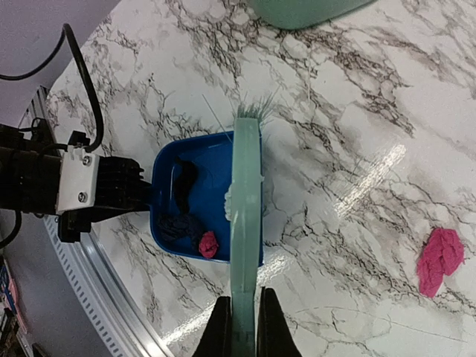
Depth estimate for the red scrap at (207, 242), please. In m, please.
0.231 m
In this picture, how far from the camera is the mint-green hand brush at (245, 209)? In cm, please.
8.2 cm
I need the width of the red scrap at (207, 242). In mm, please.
18 mm
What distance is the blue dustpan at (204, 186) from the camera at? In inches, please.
10.2 in
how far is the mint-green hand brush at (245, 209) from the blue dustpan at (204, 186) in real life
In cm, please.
18.1 cm
